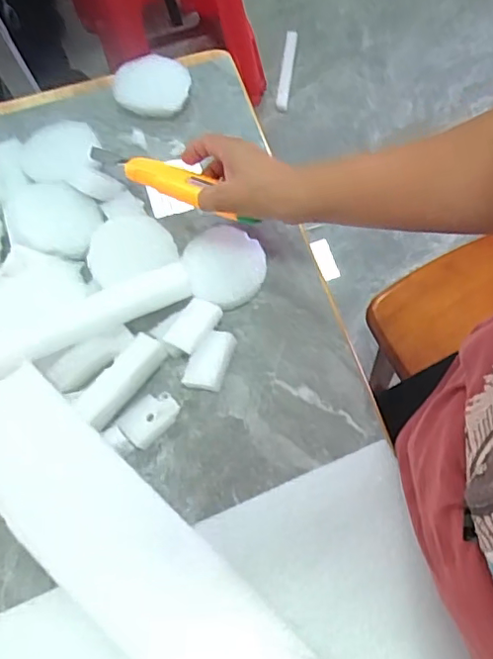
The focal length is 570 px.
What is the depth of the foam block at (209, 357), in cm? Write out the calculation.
Endpoints: (219, 330), (198, 389)
Actual size ~ 5.6 cm
Apparent size = sqrt((219 - 198)**2 + (389 - 330)**2) = 63 px
Distance from the camera = focal length * actual size / apparent size = 570 * 5.6 / 63 = 50.7 cm
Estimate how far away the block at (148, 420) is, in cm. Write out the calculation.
Endpoints: (126, 439), (171, 395)
Actual size ~ 5.4 cm
Apparent size = sqrt((171 - 126)**2 + (439 - 395)**2) = 63 px
Distance from the camera = focal length * actual size / apparent size = 570 * 5.4 / 63 = 48.9 cm
